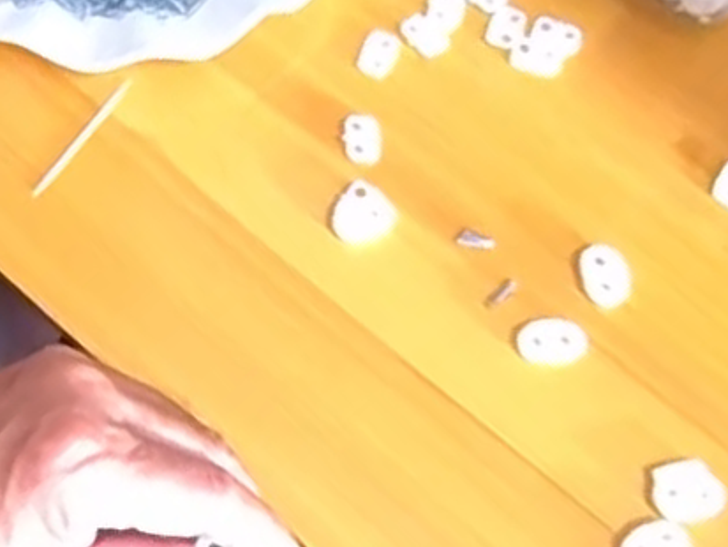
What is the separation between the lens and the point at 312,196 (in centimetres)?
44.1

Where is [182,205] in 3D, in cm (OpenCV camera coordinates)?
(-6.9, -2.6, 43.7)

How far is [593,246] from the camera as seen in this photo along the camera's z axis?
0.440 m

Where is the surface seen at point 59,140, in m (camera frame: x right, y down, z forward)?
(-0.119, -0.052, 0.440)

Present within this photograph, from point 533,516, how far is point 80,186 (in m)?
0.206

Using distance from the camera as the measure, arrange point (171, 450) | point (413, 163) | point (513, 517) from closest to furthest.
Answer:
point (171, 450)
point (513, 517)
point (413, 163)

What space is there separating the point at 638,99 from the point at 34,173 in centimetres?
23.9

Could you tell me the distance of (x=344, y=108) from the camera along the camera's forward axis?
18.09 inches

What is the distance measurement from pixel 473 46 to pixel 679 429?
0.558ft

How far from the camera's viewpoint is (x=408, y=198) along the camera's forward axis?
444 millimetres

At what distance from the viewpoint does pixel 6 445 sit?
30.9 cm

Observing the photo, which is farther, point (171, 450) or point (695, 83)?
point (695, 83)

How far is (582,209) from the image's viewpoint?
1.476 ft

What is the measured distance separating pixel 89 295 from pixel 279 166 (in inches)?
3.47

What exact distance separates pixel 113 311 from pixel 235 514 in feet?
0.381

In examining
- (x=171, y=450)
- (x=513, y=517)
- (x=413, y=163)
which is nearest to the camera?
(x=171, y=450)

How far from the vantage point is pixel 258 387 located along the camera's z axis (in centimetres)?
41.7

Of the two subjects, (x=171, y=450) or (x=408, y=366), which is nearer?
(x=171, y=450)

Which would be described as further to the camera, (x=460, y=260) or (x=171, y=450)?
(x=460, y=260)

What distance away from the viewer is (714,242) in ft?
1.470

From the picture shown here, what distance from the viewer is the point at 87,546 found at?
1.076 feet

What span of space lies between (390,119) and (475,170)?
39mm

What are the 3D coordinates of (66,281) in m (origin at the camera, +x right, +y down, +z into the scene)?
(-0.112, 0.003, 0.426)
